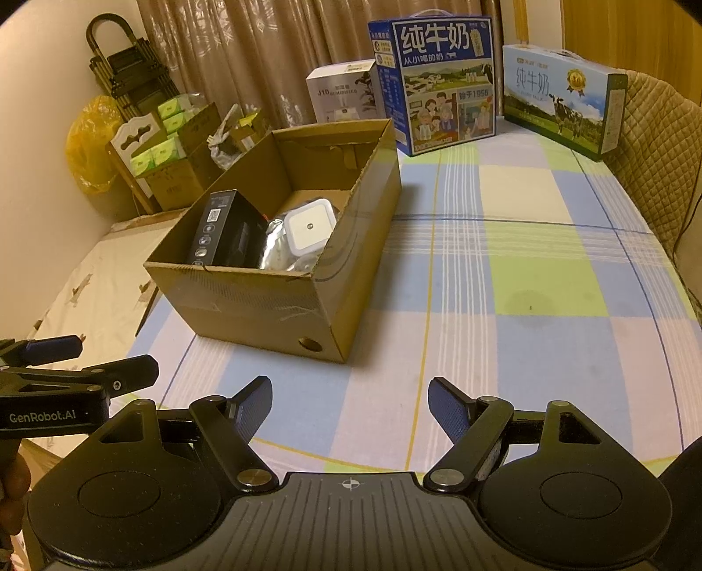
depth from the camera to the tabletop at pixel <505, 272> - 37.2 centimeters
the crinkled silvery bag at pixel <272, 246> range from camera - 41.1 centimeters
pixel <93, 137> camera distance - 101.0 centimeters
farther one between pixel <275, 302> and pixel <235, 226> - Pixel <235, 226>
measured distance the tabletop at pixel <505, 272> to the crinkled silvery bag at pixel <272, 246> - 29.5 centimeters
